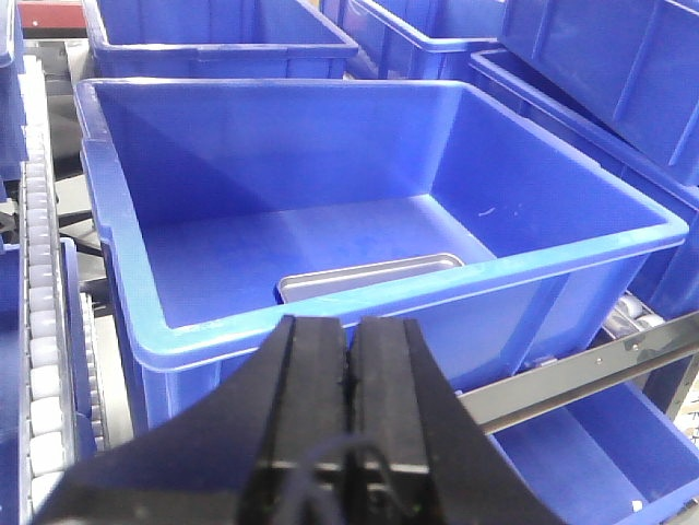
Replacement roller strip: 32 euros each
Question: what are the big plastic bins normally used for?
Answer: Storing and moving goods

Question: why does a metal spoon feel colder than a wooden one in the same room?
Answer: Metal conducts heat away from your hand faster than wood does.

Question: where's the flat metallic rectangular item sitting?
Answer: It's lying on the floor of the large open bin in the middle.

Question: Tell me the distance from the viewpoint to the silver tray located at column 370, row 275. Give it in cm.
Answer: 61.3 centimetres

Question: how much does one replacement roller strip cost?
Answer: 32 euros

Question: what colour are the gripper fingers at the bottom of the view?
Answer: Black

